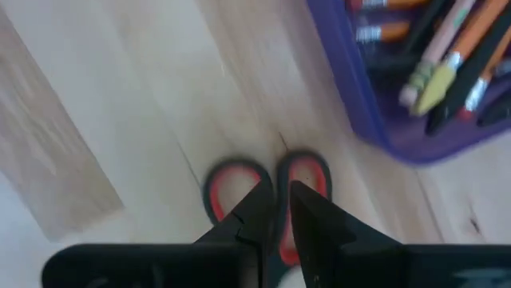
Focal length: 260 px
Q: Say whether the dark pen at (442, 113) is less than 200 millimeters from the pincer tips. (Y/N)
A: Y
